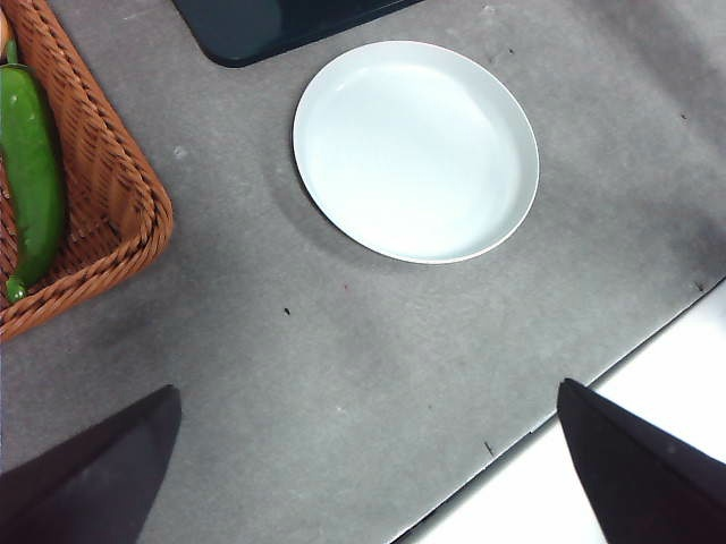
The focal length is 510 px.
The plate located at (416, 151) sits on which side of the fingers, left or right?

right

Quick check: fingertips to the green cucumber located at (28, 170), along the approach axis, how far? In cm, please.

20.2

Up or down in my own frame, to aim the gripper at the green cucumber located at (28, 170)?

up

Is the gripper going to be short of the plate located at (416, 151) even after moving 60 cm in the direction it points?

no

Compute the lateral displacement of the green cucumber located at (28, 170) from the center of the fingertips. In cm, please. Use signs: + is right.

-20.3

